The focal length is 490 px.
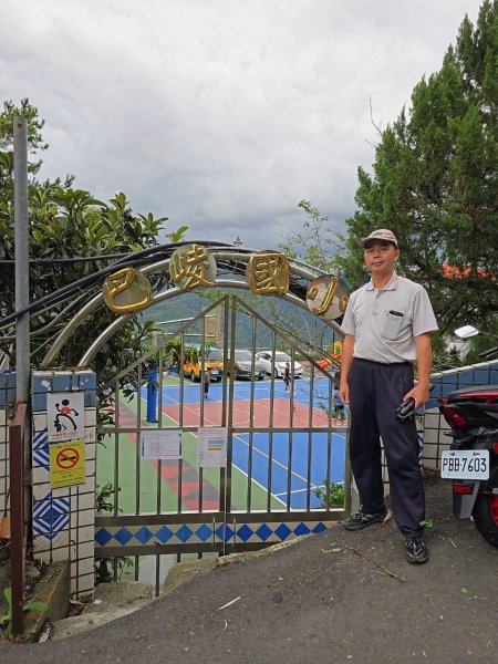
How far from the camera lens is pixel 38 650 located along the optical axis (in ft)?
8.56

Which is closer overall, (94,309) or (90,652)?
(90,652)

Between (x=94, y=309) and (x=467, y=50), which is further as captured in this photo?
(x=467, y=50)

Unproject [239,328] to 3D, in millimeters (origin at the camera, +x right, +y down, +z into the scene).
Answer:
(-98, -41, 5094)

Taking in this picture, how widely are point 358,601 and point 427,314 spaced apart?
1.70 meters

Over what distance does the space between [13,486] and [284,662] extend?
1.68m

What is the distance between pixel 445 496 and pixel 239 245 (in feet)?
8.62

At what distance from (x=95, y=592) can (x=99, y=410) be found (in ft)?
5.13

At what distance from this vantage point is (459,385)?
13.7 ft

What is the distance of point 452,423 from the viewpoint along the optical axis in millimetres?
3072

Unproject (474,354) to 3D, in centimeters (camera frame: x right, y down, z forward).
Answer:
(279, 28, 603)

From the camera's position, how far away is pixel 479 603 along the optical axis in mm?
2619

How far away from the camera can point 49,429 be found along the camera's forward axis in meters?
3.49

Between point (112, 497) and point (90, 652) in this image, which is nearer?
point (90, 652)

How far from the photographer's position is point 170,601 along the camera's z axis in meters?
3.04

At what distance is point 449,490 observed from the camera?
13.2 feet

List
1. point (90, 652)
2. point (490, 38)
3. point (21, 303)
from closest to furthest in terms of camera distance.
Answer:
point (90, 652) → point (21, 303) → point (490, 38)

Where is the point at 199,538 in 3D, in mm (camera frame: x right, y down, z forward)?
(-420, 1760, 4152)

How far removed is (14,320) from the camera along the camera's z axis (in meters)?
3.28

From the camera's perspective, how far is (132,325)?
507 centimetres

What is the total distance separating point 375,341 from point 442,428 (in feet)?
5.52

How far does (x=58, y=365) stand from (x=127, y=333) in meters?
1.00

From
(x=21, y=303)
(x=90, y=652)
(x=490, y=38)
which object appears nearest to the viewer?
(x=90, y=652)
